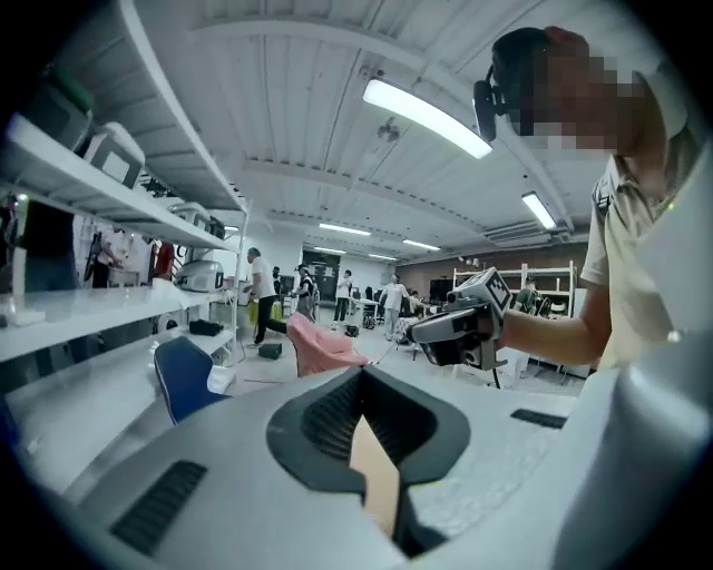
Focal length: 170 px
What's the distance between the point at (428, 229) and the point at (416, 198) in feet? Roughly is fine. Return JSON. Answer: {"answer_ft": 5}
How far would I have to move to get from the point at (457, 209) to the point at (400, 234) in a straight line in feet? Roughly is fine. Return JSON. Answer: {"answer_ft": 7}
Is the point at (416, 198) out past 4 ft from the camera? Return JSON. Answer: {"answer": true}
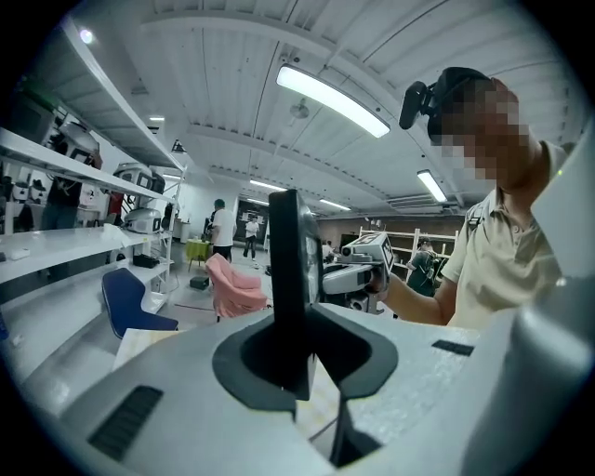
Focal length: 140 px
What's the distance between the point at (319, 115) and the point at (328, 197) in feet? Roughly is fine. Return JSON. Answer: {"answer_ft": 12}
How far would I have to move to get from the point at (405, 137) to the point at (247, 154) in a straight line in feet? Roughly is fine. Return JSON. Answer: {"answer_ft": 10}
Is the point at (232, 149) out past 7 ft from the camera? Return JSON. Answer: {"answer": true}
